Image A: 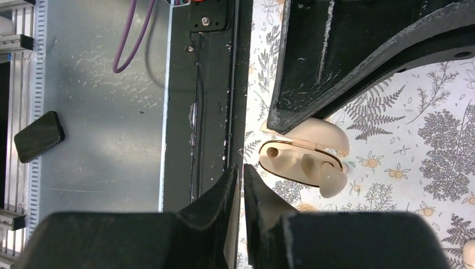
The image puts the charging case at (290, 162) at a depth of 156 millimeters.
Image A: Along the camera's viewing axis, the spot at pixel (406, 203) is 340 millimeters out.
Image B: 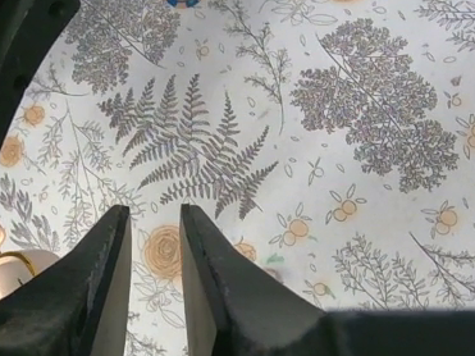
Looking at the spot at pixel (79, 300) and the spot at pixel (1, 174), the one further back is the spot at pixel (1, 174).
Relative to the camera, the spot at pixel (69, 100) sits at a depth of 462 millimeters.
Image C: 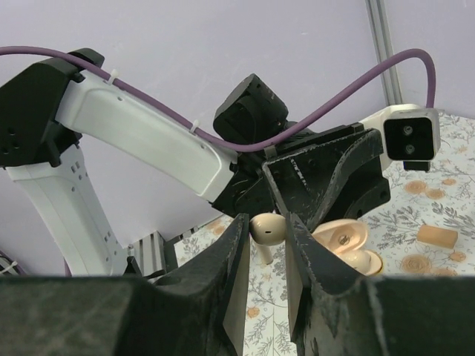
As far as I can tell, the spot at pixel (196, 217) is 840 millimeters from the camera.
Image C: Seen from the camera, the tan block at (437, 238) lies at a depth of 436 millimeters.
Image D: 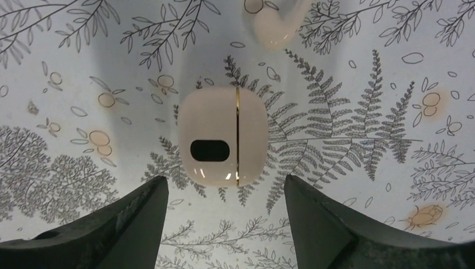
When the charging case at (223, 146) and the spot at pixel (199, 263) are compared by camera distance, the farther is the spot at pixel (199, 263).
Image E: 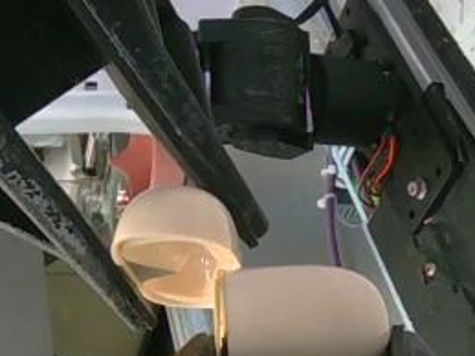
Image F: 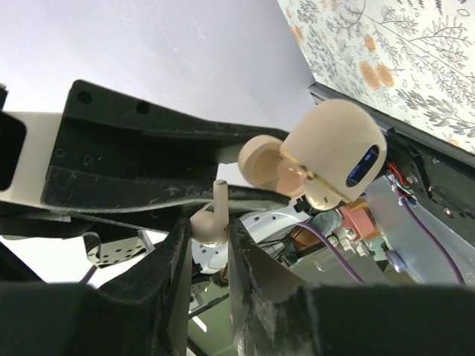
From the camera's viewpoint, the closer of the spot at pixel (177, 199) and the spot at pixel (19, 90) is the spot at pixel (177, 199).
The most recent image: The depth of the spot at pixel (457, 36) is 232 millimeters.
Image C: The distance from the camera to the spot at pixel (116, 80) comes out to 340 millimeters.
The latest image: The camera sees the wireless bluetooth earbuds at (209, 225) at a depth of 138 millimeters.
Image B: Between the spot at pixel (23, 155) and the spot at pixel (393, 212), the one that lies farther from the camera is the spot at pixel (23, 155).
